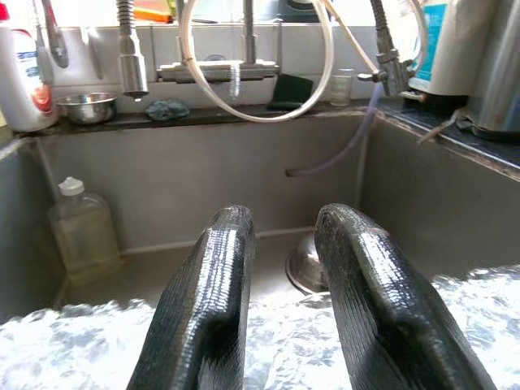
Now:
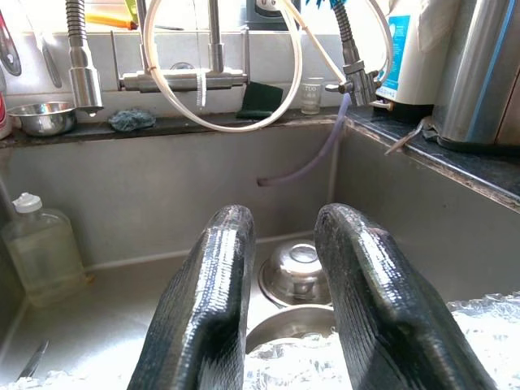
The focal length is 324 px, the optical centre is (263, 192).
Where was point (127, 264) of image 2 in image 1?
[159, 249]
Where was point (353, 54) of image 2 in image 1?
[387, 42]
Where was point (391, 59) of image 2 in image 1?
[425, 50]
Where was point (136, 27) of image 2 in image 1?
[173, 20]
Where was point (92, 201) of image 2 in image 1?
[128, 188]
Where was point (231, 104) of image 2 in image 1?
[262, 95]
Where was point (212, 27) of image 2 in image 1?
[246, 19]
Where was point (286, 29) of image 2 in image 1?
[318, 21]
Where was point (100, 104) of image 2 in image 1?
[145, 89]
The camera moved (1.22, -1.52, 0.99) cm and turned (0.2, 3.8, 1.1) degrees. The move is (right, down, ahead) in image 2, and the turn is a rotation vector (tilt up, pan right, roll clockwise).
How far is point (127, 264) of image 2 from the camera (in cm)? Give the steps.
In image 1: (159, 249)
Lens distortion: small
Without the rotation = (159, 249) rotated by (-0.2, -3.8, -1.1) degrees = (136, 254)
Parallax in y = 254 - 264 = -10 px
Pixels from centre = 254 - 192 = 62 px
Depth = (focal length * move down - pixels from centre * move ahead) / parallax = (324 * (-1.52) - 62 * 0.99) / (-10) = (-492.48 - 61.38) / (-10) = -553.86 / (-10) = 55.4 cm
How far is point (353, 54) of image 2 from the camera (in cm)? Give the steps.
In image 1: (387, 42)
Lens distortion: small
Without the rotation = (387, 42) rotated by (-0.2, -3.8, -1.1) degrees = (360, 45)
Parallax in y = 45 - 54 = -9 px, too small to triangulate
Depth ≈ 38.3 cm
